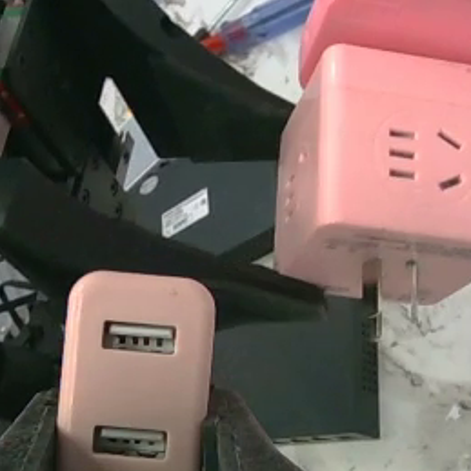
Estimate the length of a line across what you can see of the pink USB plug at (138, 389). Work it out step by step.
Physical span: about 2.5 cm
Opposite edges: (61, 383), (208, 396)
Apparent span = sqrt((208 - 61)^2 + (396 - 383)^2) = 148 px
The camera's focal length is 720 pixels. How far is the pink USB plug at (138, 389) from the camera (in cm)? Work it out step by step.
Distance from the camera = focal length * physical span / apparent span = 720 * 2.5 / 148 = 12.2 cm
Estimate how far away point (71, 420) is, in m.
0.12
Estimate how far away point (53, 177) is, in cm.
23.7
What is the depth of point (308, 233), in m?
0.21
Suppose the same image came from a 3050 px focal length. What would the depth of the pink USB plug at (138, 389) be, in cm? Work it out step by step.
Distance from the camera = focal length * physical span / apparent span = 3050 * 2.5 / 148 = 51.5 cm
